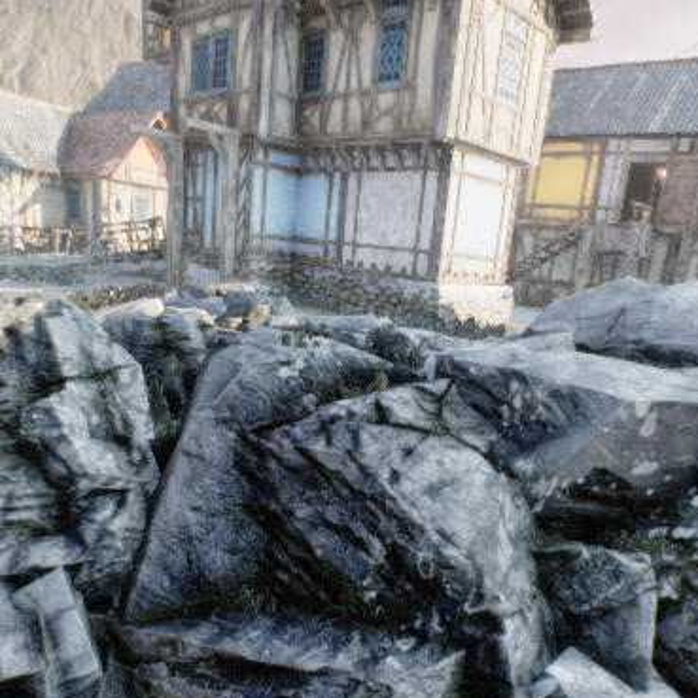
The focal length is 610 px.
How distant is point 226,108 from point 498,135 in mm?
6824

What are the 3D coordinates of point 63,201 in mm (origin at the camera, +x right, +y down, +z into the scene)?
(-12589, -6421, 27624)

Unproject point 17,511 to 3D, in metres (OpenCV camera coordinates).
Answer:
(-4.19, 2.08, 7.65)

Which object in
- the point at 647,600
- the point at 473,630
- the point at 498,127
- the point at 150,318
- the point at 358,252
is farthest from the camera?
the point at 358,252

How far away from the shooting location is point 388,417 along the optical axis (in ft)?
27.3

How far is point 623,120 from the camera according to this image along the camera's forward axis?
20.2m

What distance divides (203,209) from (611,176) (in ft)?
44.2

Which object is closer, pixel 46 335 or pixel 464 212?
pixel 46 335

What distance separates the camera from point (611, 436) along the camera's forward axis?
8.27 metres

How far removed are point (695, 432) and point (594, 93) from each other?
17.6m

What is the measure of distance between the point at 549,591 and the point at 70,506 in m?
6.60

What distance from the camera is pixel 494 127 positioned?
13985 mm

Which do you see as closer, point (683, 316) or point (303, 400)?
point (303, 400)

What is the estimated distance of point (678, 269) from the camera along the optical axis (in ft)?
63.9

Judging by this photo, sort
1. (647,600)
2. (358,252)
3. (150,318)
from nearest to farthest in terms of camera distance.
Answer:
(647,600) < (150,318) < (358,252)

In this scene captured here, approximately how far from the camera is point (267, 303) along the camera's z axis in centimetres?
1128

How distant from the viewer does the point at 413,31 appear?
43.0ft

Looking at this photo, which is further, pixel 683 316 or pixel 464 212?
pixel 464 212

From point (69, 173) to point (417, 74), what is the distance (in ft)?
62.5

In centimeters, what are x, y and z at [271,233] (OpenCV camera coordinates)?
(-205, -302, 1646)

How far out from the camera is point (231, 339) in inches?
407

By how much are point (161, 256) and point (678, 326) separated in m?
16.2

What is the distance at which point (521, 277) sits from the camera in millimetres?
22615
